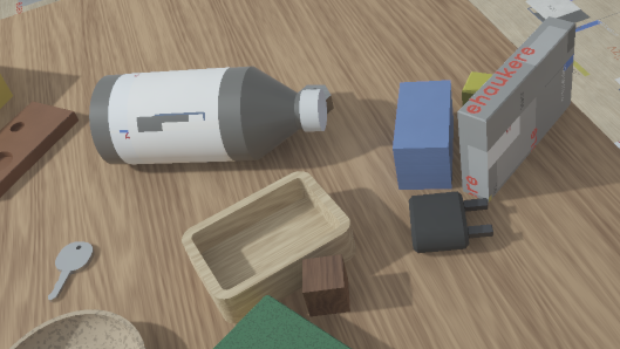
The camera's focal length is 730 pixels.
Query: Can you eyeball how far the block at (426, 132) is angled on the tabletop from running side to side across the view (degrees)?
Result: 81 deg
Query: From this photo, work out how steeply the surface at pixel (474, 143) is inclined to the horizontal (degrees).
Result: 90 deg
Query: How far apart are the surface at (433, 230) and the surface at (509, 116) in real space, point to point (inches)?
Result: 3.3 in
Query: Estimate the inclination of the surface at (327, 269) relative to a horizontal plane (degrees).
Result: 0 deg
